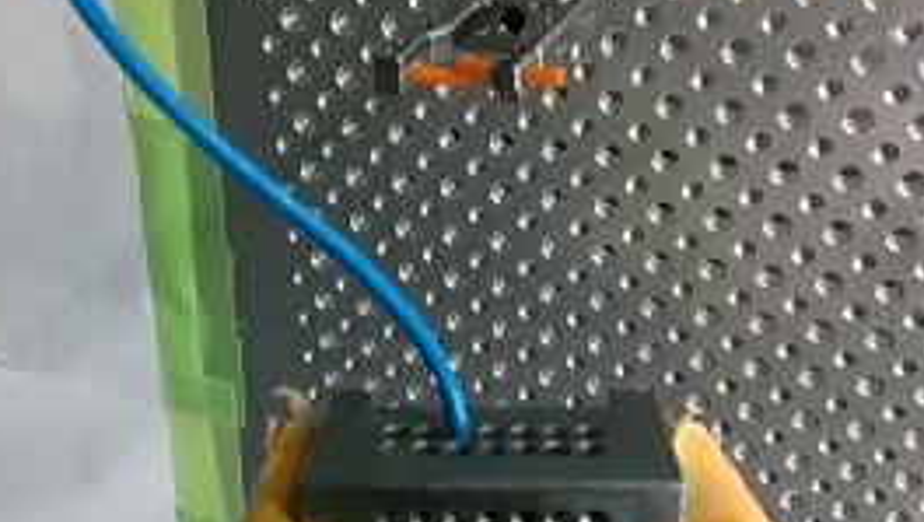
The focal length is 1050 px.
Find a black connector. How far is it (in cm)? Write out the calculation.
Pixel: (491, 464)
Edge pixels: (302, 479), (680, 479)
Apparent size = 680 - 302 = 378 px
Physical size ≈ 4.1 cm
Distance = focal length * physical size / apparent size = 1050 * 4.1 / 378 = 11.4 cm
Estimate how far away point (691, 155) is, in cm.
36.6
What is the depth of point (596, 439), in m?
0.120
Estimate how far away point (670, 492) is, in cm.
11.2
